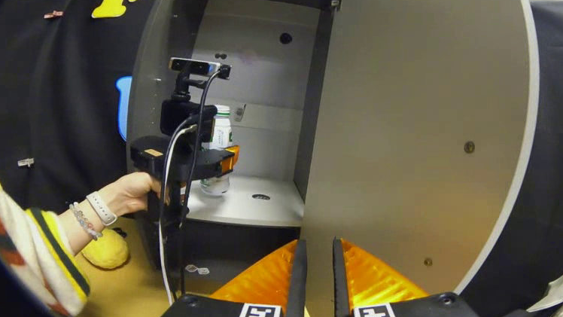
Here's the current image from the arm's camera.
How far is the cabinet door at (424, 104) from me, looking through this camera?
6.1 in from the camera.
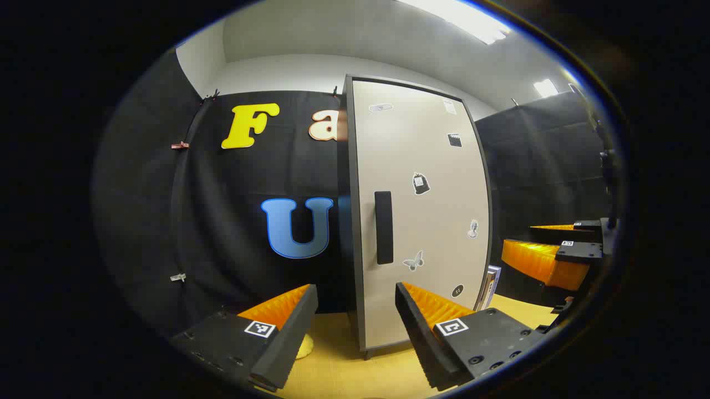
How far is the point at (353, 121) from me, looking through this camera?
14.2 in from the camera.
